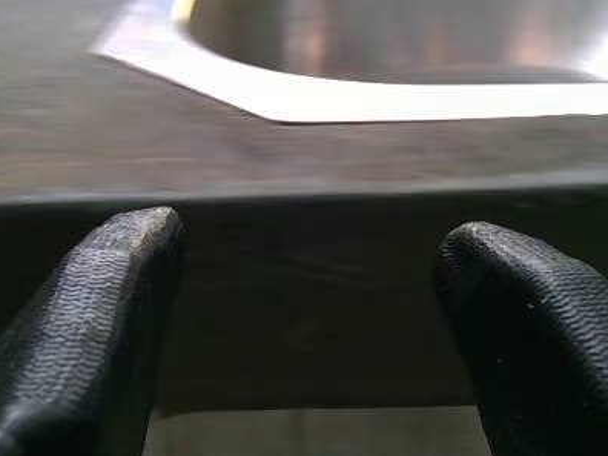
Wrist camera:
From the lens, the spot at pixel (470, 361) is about 9.4cm away.
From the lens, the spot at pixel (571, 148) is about 15.5cm away.
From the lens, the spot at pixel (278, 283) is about 15.1cm away.
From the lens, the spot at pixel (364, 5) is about 60.1cm away.
